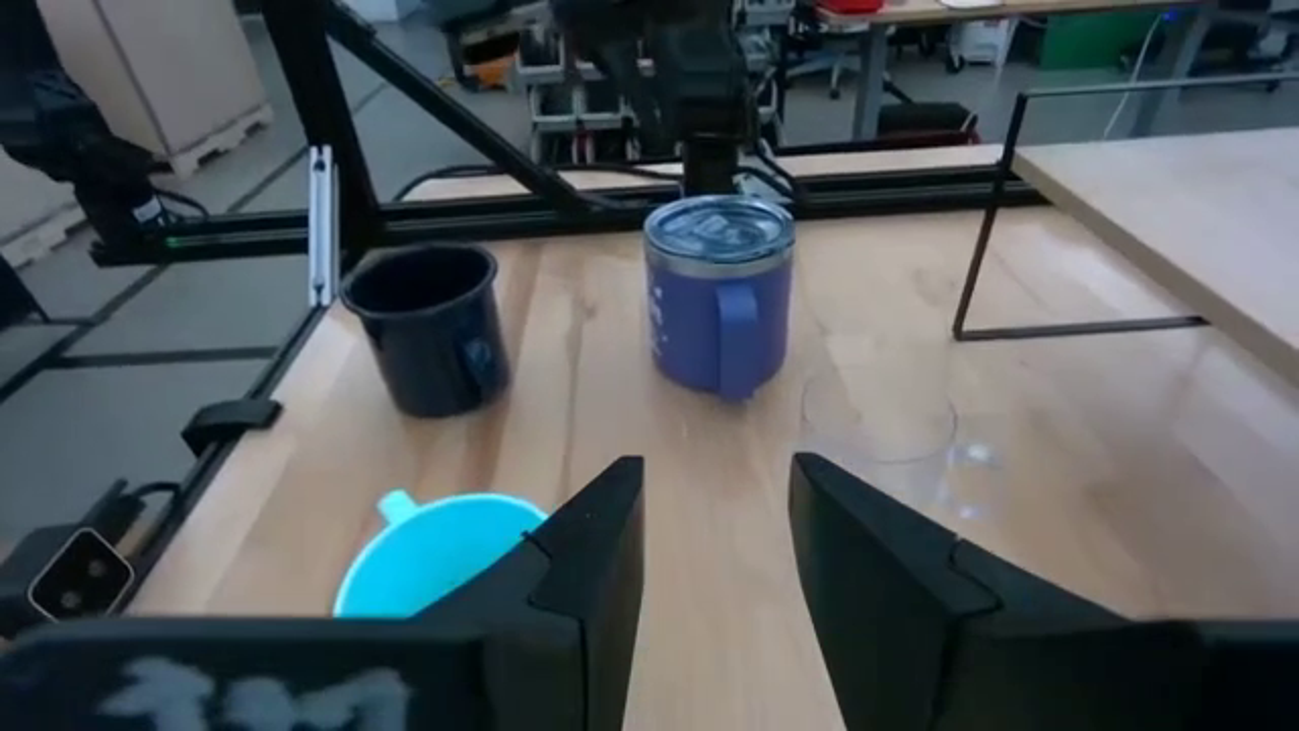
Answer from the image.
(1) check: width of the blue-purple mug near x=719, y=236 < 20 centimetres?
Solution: Yes
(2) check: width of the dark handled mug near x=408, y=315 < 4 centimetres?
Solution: No
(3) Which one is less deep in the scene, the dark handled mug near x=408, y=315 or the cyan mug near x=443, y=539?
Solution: The cyan mug
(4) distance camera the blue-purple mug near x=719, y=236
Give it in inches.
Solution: 16.9 inches
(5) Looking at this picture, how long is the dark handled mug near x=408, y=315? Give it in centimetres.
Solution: 12.0 centimetres
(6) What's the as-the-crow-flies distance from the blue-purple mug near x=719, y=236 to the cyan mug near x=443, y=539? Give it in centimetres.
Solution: 25.7 centimetres
